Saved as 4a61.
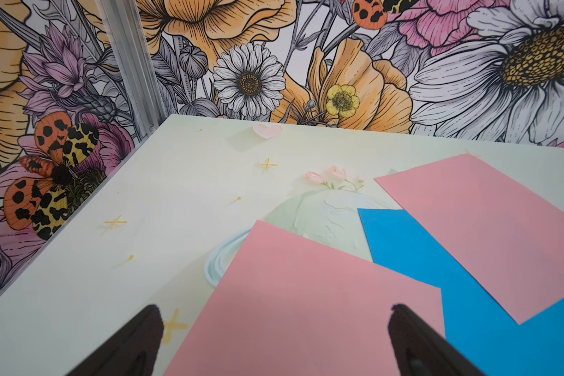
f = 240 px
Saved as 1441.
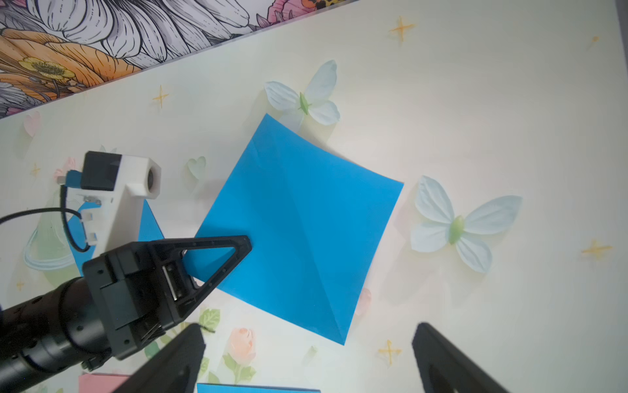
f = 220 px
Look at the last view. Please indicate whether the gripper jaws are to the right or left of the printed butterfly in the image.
Left.
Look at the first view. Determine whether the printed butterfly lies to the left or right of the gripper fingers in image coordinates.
Left.
